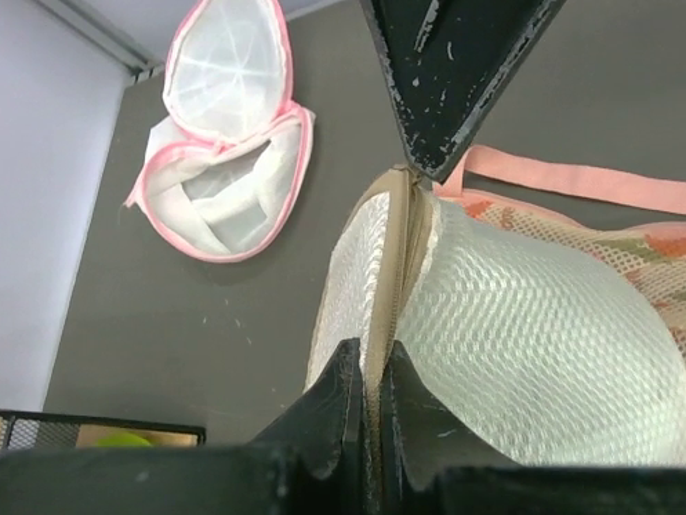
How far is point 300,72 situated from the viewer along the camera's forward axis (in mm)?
541

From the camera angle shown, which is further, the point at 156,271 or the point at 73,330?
the point at 73,330

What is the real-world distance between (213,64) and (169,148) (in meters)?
0.101

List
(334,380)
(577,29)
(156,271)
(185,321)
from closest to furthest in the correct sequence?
1. (334,380)
2. (577,29)
3. (185,321)
4. (156,271)

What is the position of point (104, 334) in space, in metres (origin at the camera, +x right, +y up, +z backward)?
(-0.251, -0.082, -0.576)

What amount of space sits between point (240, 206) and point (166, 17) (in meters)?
0.357

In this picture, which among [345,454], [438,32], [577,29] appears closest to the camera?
[345,454]

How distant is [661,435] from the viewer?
0.182 meters

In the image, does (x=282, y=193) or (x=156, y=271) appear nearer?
(x=282, y=193)

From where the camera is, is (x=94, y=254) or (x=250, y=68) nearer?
(x=250, y=68)

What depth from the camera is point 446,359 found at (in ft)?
0.542

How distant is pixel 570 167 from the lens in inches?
13.82

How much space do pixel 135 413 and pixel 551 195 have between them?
41.3 centimetres

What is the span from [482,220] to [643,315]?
147 mm

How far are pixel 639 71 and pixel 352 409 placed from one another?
357 mm

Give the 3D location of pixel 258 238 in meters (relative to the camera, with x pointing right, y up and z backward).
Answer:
(-0.071, 0.016, -0.466)

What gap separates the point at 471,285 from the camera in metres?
0.175

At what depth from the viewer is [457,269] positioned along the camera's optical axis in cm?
17.4

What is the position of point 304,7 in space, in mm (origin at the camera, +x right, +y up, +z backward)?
(-41, 266, -589)

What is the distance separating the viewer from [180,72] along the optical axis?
1.836 ft

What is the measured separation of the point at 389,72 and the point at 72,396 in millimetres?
555

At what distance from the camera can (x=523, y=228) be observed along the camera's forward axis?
1.064 ft

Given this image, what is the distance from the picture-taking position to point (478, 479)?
0.105 feet
